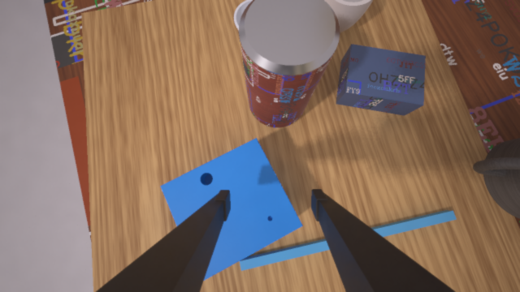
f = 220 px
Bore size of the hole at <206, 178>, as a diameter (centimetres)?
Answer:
1.1 cm
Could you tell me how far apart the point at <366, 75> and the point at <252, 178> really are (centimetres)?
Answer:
16.0 cm
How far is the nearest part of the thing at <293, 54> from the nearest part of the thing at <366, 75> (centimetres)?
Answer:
3.6 cm
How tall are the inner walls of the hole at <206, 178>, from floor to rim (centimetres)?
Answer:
1.5 cm
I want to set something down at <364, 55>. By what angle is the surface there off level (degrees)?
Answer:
0 degrees
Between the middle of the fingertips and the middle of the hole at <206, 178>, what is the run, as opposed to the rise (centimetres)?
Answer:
5.7 cm
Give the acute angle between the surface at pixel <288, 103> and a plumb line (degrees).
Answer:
0 degrees
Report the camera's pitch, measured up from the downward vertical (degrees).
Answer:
12 degrees
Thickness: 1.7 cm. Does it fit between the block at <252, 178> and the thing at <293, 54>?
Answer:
Yes
